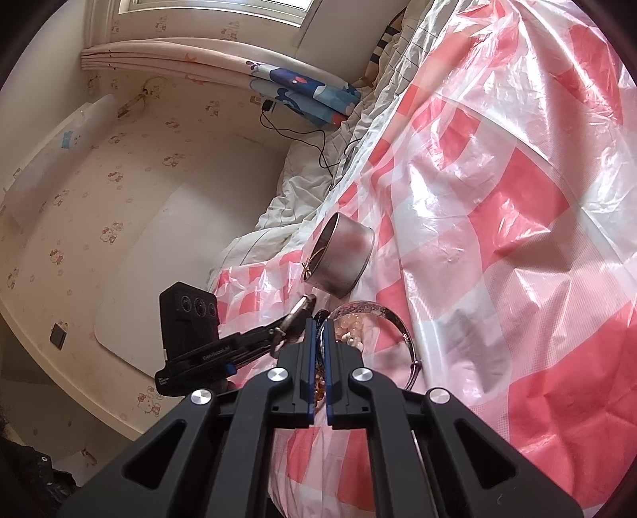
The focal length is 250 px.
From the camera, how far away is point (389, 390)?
7.1 centimetres

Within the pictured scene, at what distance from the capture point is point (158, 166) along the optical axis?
1.013 metres

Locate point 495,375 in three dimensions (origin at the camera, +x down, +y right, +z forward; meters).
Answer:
(0.042, 0.068, 0.070)

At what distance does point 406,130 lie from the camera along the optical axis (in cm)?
29.3

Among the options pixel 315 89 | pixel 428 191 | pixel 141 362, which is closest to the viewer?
pixel 428 191

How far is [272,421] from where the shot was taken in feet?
0.219

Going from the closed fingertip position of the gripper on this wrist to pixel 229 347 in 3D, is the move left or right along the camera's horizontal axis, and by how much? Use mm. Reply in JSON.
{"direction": "left", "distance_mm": 76}

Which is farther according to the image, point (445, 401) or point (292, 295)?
point (292, 295)

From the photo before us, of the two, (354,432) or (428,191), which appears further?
(428,191)

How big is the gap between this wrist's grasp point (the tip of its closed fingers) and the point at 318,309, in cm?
23.1

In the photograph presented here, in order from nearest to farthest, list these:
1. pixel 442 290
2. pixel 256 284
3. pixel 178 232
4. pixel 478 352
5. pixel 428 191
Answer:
1. pixel 478 352
2. pixel 442 290
3. pixel 428 191
4. pixel 256 284
5. pixel 178 232

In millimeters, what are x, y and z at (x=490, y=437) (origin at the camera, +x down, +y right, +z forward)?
(47, 47, 43)

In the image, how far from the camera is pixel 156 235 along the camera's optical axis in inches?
35.05

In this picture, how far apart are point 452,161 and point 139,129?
1712 mm

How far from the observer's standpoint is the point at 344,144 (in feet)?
2.684

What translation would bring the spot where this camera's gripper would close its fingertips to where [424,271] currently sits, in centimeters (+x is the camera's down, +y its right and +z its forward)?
(-3.4, 6.4, 1.4)

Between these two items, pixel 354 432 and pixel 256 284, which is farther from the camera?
pixel 256 284

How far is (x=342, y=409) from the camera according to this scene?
2.69 inches

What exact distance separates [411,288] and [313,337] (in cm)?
7.5

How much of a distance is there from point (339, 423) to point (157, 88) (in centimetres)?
189.0

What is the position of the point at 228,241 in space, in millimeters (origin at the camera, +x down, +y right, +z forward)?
(-114, -397, 1010)

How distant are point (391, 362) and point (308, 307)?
0.365ft

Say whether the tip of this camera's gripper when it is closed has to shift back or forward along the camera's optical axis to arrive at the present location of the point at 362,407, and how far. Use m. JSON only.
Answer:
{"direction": "back", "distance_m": 0.061}

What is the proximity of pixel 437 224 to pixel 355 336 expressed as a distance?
11.0 cm

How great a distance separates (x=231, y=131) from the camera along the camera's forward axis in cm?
126.2

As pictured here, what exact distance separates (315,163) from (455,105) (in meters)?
0.794

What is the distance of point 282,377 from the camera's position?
0.254 feet
